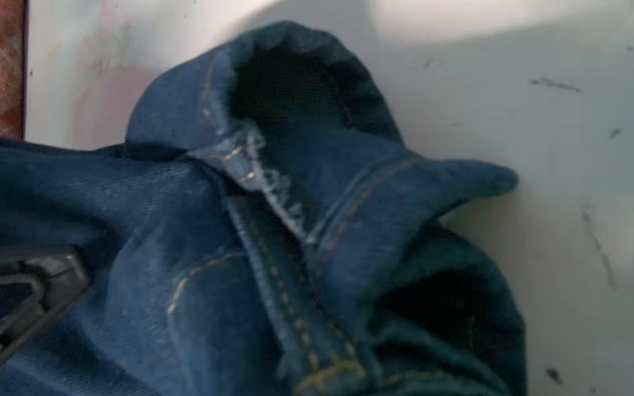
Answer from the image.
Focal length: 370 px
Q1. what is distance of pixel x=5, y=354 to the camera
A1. approximately 5.0 inches

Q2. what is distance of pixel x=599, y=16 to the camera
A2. approximately 3.0 inches

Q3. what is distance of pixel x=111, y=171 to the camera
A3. approximately 5.9 inches

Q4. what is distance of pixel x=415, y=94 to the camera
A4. approximately 4.3 inches

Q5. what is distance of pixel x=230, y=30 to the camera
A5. approximately 6.8 inches

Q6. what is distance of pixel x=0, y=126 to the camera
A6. approximately 14.6 inches

